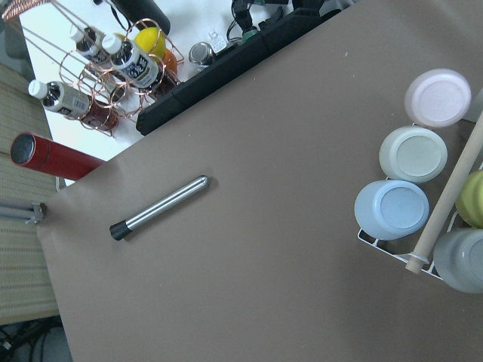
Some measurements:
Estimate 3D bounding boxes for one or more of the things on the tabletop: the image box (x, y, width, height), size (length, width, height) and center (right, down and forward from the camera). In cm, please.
silver metal muddler: [109, 176, 101, 65]; [20.3, 2.7, 2.5]; [-14.4, 4.8, 63.1] cm

